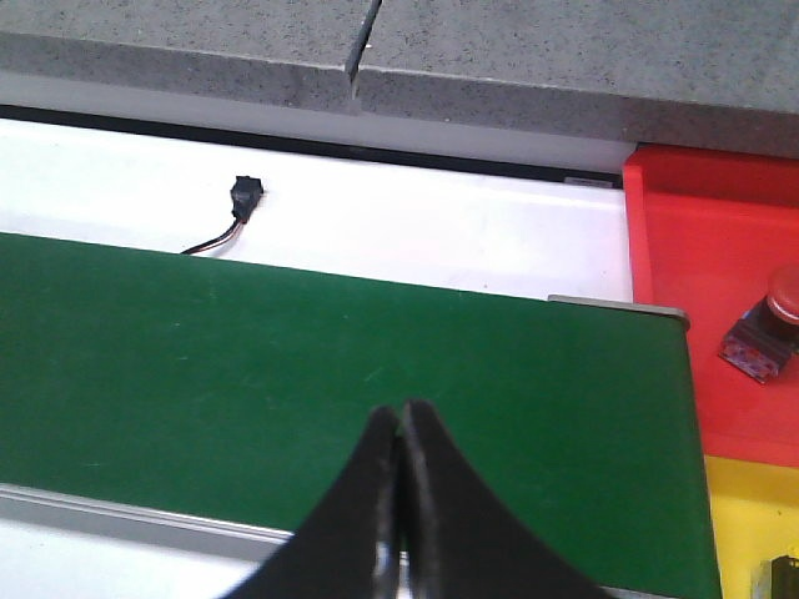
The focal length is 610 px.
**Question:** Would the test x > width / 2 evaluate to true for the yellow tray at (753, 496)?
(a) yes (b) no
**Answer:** (a) yes

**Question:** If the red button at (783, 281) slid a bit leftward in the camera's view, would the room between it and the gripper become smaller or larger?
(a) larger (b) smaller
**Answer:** (b) smaller

